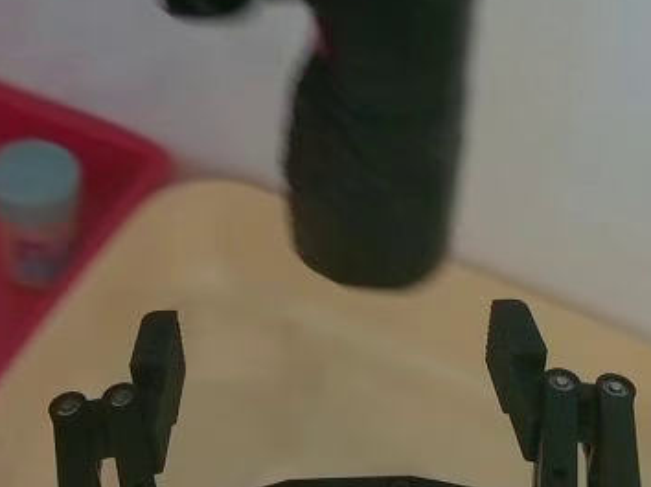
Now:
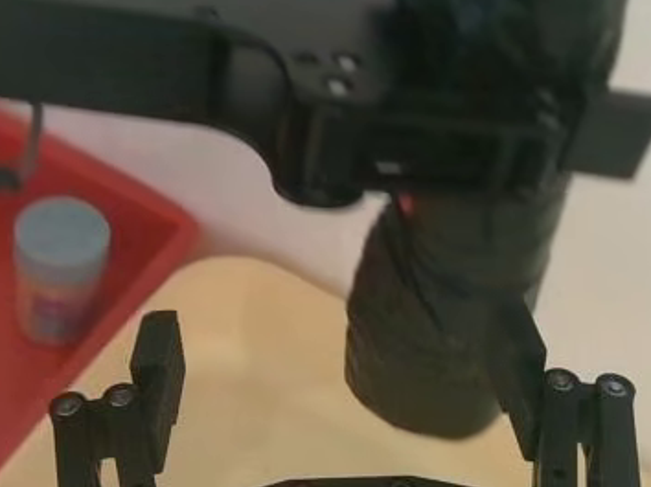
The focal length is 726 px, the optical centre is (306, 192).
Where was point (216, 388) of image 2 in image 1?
[203, 314]
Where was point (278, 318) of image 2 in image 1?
[256, 238]
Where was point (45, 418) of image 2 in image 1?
[29, 346]
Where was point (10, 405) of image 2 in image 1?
[0, 347]
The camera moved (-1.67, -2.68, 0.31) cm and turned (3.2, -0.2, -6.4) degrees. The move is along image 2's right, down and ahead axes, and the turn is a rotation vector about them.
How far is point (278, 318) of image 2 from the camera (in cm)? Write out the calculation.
In image 1: (256, 238)
Lens distortion: small
With the camera's turn undone = (256, 238) rotated by (-3.2, 0.2, 6.4) degrees = (251, 273)
Disparity in y = 273 − 318 = -45 px
Pixels from centre = 273 − 192 = 81 px
Depth = (focal length × move down − pixels from centre × move ahead) ÷ disparity = (726 × (-2.68) − 81 × 0.31) ÷ (-45) = (-1945.68 − 25.11) ÷ (-45) = -1970.79 ÷ (-45) = 43.8 cm
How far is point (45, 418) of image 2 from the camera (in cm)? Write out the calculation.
In image 1: (29, 346)
Lens distortion: small
With the camera's turn undone = (29, 346) rotated by (-3.2, 0.2, 6.4) degrees = (11, 356)
Disparity in y = 356 − 418 = -62 px
Pixels from centre = 356 − 192 = 164 px
Depth = (focal length × move down − pixels from centre × move ahead) ÷ disparity = (726 × (-2.68) − 164 × 0.31) ÷ (-62) = (-1945.68 − 50.84) ÷ (-62) = -1996.52 ÷ (-62) = 32.2 cm
